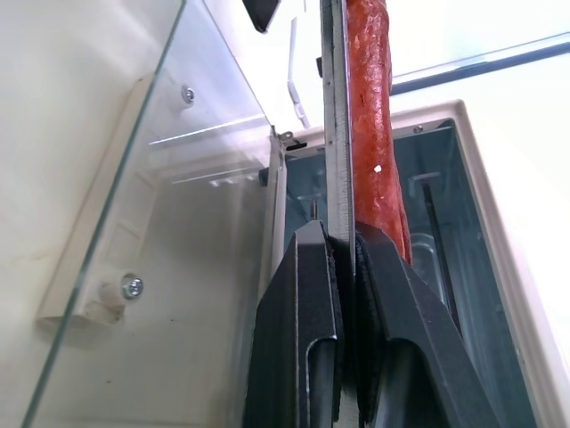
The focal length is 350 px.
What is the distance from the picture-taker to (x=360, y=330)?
6.7 centimetres

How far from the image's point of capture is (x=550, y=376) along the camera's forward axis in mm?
153

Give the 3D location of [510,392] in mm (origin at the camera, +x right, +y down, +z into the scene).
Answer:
(115, 90, 173)

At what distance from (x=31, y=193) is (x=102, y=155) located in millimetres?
47

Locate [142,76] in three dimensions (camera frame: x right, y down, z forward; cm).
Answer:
(-8.8, -8.8, 22.4)

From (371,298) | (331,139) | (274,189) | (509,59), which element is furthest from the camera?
(509,59)

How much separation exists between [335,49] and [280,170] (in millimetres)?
198

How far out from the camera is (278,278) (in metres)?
0.069

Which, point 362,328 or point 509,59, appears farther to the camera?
point 509,59

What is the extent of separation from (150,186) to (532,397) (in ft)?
0.740

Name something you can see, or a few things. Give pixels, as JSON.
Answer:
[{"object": "door", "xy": [160, 204]}]

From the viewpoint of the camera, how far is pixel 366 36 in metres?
0.115

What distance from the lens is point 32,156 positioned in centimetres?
14.5

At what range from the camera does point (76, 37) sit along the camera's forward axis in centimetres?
17.8

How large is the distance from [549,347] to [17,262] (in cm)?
22.7

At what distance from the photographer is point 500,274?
0.599 ft

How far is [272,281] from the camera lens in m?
0.070

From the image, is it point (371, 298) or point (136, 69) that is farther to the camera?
point (136, 69)
